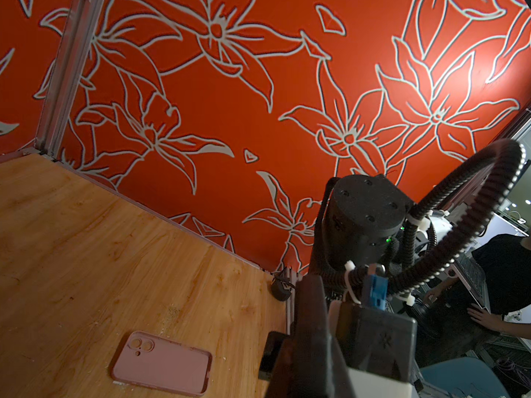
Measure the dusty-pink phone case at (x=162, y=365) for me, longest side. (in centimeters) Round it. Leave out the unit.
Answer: 15
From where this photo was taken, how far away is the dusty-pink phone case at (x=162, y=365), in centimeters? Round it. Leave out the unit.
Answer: 42
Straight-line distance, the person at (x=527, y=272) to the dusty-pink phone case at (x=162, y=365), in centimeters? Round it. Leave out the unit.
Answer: 164
